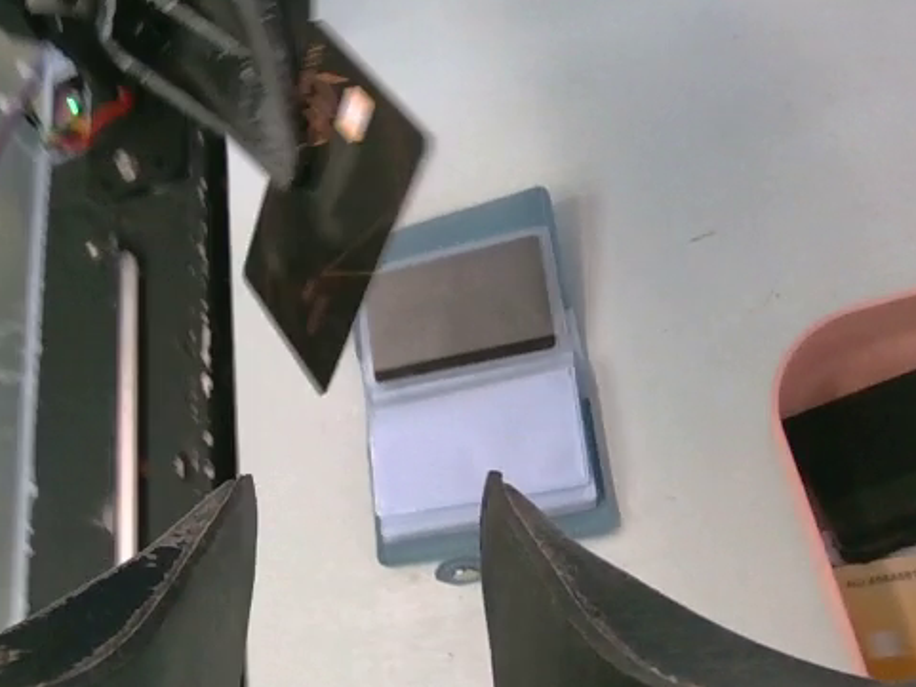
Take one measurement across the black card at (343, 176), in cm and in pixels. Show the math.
Real span ≈ 8.0 cm
Endpoints: (295, 354), (370, 77)
Apparent span = √((370 - 295)² + (354 - 77)²) = 287 px
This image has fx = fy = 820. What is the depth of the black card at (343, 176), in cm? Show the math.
Depth = focal length · real span / apparent span = 820 · 8.0 / 287 = 22.9 cm
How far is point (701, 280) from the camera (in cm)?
35.1
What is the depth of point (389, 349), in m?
0.39
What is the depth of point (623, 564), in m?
0.33
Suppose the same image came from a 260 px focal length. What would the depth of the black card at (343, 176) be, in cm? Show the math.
Depth = focal length · real span / apparent span = 260 · 8.0 / 287 = 7.2 cm
